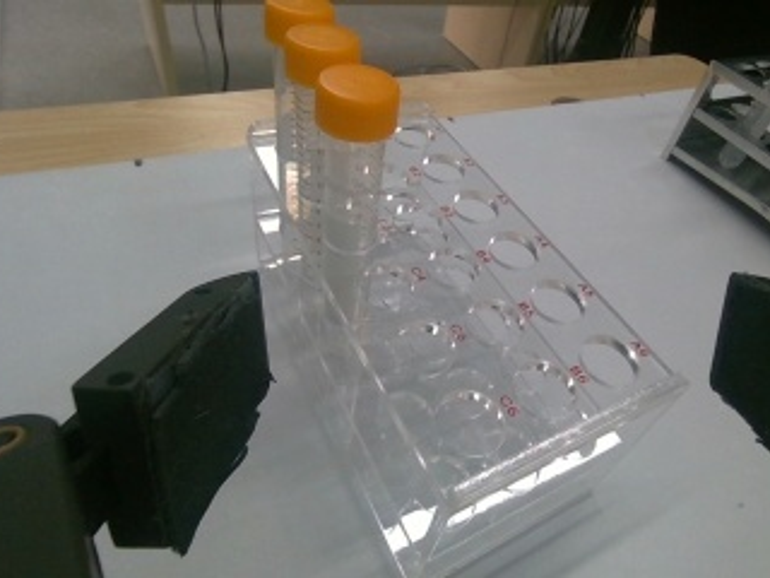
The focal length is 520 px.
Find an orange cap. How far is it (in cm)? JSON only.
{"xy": [323, 44], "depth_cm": 13.9}
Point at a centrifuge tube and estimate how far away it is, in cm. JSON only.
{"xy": [354, 90], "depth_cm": 12.5}
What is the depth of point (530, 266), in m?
0.171
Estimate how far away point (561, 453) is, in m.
0.128
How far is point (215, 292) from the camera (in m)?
0.086
